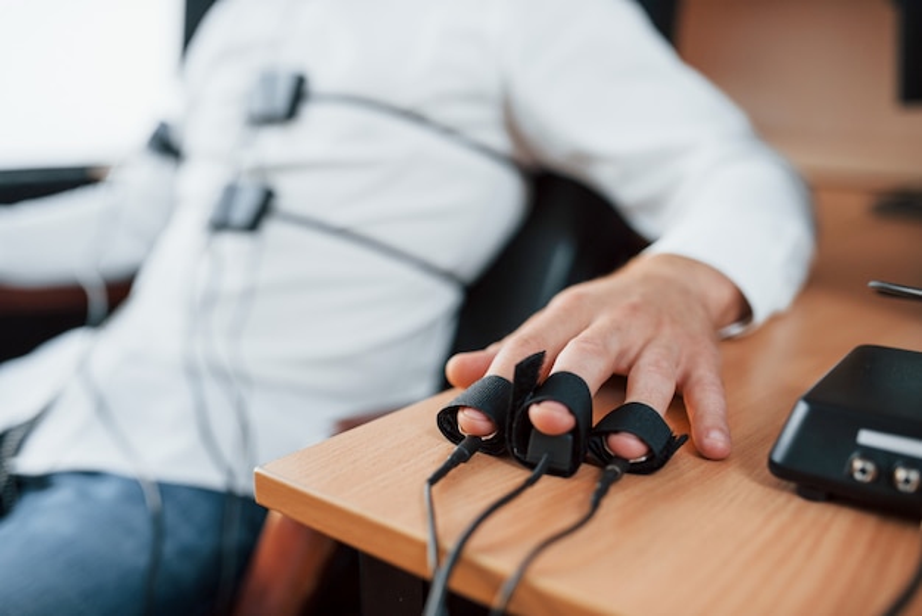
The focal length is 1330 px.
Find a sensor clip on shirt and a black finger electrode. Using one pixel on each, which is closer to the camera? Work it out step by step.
Sensor clip on shirt: pixel (240, 207), depth ≈ 102.3 cm
Black finger electrode: pixel (492, 403), depth ≈ 59.4 cm
Comparison: 59.4 < 102.3
Closer: black finger electrode
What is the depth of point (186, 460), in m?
0.948
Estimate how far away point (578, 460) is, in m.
0.580
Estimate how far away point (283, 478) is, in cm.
57.6
